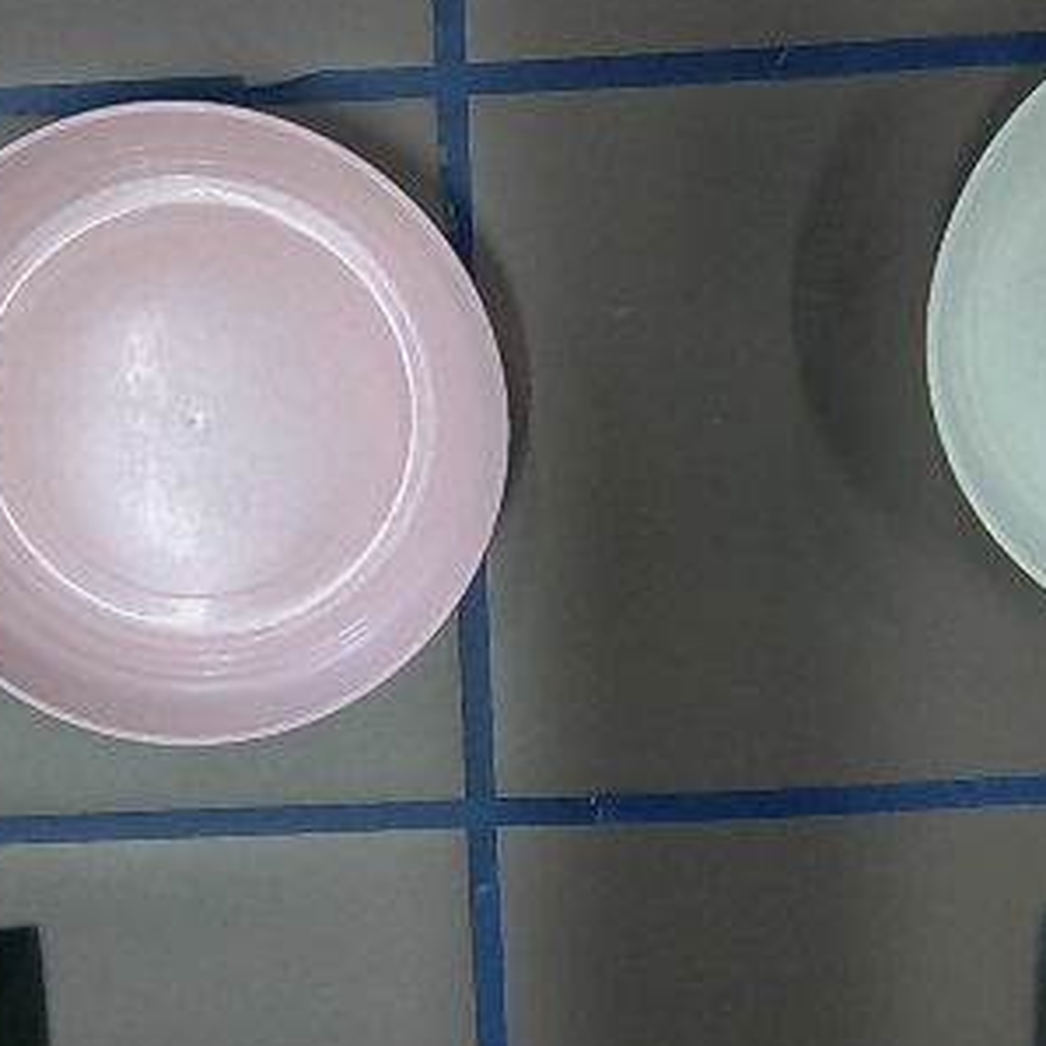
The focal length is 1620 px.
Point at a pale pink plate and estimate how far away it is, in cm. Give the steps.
Pixel: (180, 383)
Opposite edges: (181, 106), (181, 743)
Span in pixels = 743 - 106 = 637 px
True span ~ 20.2 cm
Distance = focal length * true span / span in pixels = 1620 * 20.2 / 637 = 51.4 cm
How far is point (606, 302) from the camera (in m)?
0.515
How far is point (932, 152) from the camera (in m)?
0.504
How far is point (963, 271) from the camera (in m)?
0.490
